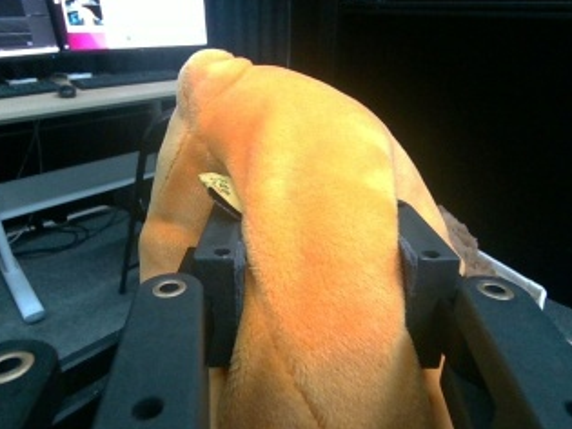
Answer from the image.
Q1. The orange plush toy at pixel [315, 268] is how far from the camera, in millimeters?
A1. 79

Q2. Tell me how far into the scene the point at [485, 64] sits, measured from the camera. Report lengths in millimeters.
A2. 1191

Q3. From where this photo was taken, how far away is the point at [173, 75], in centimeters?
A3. 164

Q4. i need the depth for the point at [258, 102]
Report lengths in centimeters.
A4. 10

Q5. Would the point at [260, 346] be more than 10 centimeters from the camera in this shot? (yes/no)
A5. no

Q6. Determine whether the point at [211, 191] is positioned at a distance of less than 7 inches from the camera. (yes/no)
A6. yes

